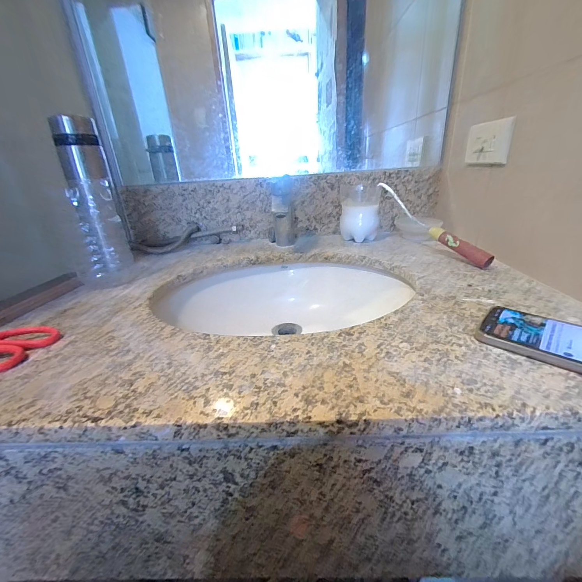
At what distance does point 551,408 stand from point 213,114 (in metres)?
2.40

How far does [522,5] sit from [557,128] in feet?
0.70

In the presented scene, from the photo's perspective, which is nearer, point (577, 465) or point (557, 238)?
point (577, 465)

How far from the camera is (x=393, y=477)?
25.4 cm

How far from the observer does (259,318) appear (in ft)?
2.03

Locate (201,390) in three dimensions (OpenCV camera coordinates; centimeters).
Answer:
(-8.2, 9.2, 26.3)

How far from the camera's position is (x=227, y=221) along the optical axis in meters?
0.76

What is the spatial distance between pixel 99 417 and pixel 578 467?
40.9 centimetres

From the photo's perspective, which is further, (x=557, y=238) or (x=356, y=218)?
(x=356, y=218)

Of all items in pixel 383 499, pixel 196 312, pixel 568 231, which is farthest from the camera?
pixel 196 312

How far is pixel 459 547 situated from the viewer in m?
0.30

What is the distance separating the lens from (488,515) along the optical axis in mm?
277

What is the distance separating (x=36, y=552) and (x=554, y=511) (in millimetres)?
545

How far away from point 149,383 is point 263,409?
0.12 metres

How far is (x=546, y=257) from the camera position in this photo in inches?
16.40

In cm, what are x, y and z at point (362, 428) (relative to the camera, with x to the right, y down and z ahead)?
(5.7, 10.9, 22.7)

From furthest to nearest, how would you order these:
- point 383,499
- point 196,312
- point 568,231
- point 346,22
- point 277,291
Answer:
point 346,22
point 277,291
point 196,312
point 568,231
point 383,499

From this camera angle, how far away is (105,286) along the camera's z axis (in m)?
0.51

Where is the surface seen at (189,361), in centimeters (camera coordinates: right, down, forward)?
(-10.8, 7.5, 30.5)

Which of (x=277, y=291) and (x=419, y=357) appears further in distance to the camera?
(x=277, y=291)

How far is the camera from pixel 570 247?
14.90 inches

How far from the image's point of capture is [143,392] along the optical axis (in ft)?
0.88

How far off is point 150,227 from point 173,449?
669mm
